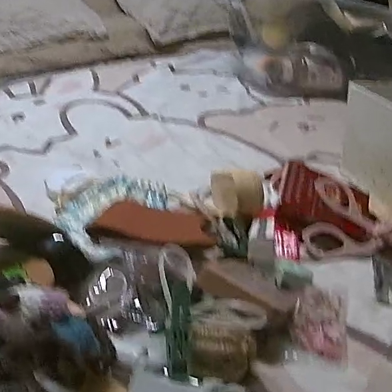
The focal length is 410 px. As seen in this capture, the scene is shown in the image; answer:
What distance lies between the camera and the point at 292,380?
0.789 feet

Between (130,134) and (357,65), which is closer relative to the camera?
(130,134)

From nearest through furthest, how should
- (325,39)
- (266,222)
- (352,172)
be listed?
(266,222), (352,172), (325,39)

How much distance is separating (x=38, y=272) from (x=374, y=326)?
0.26m

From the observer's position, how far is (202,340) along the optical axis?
0.723 ft

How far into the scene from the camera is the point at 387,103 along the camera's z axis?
1.279 ft

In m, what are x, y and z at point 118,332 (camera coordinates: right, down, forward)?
(-0.050, 0.089, 0.255)

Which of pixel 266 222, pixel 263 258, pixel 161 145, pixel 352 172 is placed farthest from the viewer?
pixel 161 145

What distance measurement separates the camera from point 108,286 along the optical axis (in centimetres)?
28.1

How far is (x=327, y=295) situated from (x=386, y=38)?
0.62m

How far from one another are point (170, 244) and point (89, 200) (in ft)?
0.38

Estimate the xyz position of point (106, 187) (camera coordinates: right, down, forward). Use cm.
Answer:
(-8.5, -0.9, 39.2)

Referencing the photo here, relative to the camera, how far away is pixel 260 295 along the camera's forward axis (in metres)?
0.25

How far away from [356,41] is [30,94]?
615 mm

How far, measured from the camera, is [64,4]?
973mm

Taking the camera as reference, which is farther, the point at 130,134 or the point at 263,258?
the point at 130,134

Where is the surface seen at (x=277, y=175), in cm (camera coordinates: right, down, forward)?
(9.0, -2.5, 44.6)

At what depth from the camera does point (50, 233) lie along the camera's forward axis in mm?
301

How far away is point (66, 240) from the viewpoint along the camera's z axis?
0.987 feet

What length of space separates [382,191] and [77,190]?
331 mm

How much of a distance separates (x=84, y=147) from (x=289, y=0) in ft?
1.43

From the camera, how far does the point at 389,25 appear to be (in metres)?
0.69

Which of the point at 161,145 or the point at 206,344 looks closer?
the point at 206,344
